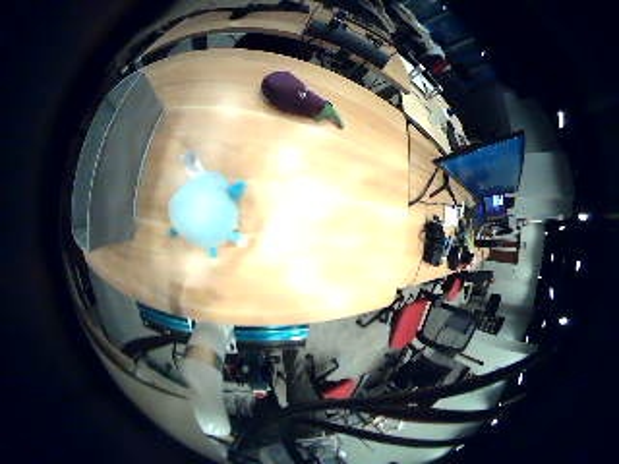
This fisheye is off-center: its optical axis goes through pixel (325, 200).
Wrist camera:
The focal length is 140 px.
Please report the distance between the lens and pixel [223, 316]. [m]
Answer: 0.233 m.
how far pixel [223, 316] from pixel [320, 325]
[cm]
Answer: 113.2 cm.
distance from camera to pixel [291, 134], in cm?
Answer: 30.2 cm.
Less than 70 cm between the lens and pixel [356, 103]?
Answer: Yes.
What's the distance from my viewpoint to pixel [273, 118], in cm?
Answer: 28.6 cm.
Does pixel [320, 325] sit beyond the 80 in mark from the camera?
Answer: No.
